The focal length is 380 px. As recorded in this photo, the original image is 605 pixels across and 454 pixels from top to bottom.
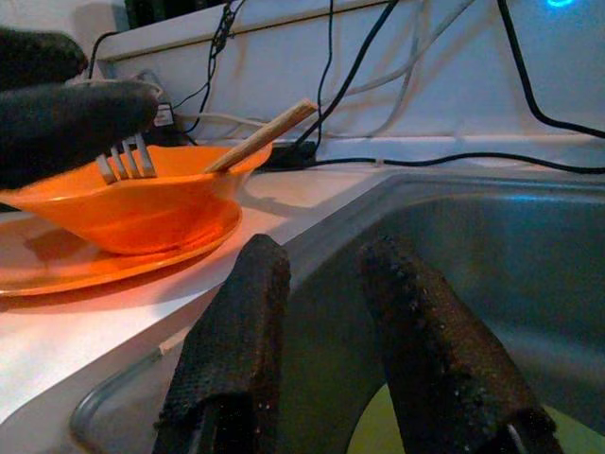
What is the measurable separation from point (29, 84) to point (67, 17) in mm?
727

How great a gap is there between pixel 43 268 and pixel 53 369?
0.116 m

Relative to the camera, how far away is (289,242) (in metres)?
0.291

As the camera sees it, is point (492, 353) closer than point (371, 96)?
Yes

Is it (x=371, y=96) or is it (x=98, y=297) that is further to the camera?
(x=371, y=96)

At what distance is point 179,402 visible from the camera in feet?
0.191

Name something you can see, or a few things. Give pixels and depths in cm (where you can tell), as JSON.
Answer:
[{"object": "fork", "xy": [128, 158]}, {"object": "glossy orange bowl", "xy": [133, 208], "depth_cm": 22.1}]

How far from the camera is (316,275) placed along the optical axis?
260 millimetres

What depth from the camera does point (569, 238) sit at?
0.348 m

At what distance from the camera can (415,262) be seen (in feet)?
0.273

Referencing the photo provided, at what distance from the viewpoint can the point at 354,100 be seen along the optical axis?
0.504m

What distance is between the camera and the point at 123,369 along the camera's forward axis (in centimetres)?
16.2

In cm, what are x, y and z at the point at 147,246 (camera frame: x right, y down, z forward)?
(-10.3, 1.6, 25.3)

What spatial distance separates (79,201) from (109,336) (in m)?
0.075

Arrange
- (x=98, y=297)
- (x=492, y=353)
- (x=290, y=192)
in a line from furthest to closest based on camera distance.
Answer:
(x=290, y=192) → (x=98, y=297) → (x=492, y=353)

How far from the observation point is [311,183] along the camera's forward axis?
0.456 metres

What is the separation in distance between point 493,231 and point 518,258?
35 millimetres

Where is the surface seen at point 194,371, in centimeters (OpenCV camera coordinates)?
(-1.7, 2.4, 6.1)
